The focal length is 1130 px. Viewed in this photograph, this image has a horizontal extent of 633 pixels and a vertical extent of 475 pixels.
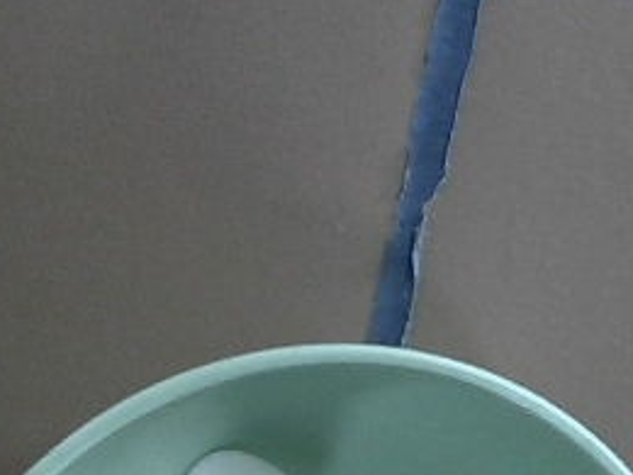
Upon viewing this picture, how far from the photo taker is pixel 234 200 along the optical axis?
22.9cm

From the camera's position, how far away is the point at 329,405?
0.198 m

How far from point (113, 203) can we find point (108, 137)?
1.3cm

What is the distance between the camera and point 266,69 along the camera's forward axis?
0.229 m

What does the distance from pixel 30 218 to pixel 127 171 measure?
21 mm

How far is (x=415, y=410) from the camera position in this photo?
0.637 feet

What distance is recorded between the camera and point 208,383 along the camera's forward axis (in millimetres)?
172

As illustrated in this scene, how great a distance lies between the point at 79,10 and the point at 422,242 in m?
0.081

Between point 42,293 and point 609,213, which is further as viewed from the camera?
point 609,213

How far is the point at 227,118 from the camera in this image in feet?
0.748

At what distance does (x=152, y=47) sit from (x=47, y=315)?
0.184ft

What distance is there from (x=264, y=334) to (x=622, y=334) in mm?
78

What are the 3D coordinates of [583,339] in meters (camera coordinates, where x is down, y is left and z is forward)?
(0.022, -0.057, 0.243)

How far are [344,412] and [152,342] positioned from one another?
0.154ft

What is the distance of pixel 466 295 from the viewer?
0.238 metres

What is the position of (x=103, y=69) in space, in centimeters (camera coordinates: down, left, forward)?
(-3.2, 4.1, 22.3)

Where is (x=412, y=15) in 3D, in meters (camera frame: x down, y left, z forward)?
(-0.044, -0.019, 0.234)

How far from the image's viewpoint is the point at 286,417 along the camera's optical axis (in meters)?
0.205

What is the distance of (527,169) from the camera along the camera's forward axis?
0.239 metres
